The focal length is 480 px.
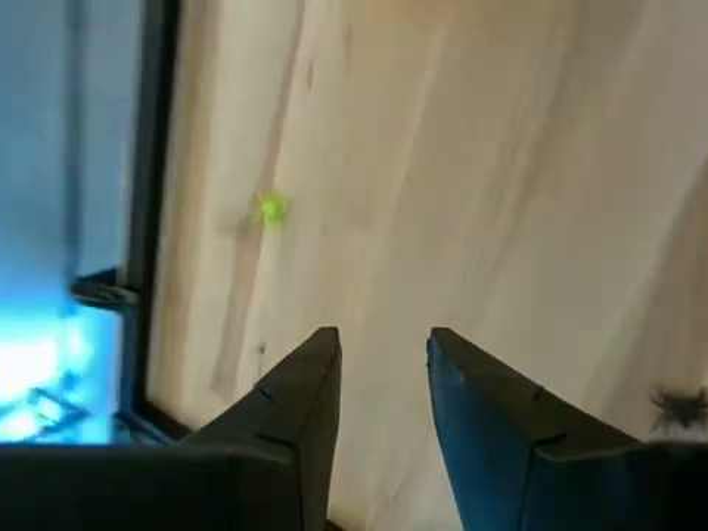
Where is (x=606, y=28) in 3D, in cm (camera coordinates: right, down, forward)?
(11.4, -10.7, 21.6)

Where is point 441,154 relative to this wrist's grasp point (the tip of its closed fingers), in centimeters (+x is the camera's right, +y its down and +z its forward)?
(4.0, -8.1, 15.4)

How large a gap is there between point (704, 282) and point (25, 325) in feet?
8.719

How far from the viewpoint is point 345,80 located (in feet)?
0.912

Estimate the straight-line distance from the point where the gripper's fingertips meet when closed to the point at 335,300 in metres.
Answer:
0.211

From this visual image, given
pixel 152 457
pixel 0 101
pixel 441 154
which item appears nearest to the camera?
pixel 152 457

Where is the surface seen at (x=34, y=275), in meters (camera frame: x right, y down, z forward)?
(-1.424, 0.043, 2.086)

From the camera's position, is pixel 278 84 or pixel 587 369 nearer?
pixel 587 369

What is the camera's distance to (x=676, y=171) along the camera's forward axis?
0.715ft

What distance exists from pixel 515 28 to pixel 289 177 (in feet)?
0.509

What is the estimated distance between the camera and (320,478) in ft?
0.243

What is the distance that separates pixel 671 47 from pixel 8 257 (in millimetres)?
2605

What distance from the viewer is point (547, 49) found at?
8.99 inches

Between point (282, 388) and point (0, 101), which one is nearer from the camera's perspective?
point (282, 388)

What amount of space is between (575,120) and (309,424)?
0.726 feet

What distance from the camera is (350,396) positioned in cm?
33.4

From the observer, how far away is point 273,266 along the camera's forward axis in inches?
13.23

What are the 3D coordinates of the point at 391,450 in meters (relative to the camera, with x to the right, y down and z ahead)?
(0.026, 0.128, 0.329)

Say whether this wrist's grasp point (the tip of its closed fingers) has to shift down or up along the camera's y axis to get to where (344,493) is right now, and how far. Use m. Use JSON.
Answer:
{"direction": "down", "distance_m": 0.153}

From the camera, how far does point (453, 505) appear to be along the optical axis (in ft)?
1.041

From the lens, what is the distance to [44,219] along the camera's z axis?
194.2 centimetres

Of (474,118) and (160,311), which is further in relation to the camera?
(160,311)

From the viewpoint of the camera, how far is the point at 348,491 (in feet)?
1.170

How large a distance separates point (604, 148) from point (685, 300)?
82 mm

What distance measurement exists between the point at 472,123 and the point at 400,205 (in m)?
0.061

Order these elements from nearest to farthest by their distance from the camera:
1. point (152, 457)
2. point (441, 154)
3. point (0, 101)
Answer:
point (152, 457) → point (441, 154) → point (0, 101)

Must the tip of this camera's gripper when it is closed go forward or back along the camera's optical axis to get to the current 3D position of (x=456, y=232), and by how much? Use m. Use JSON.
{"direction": "forward", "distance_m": 0.161}
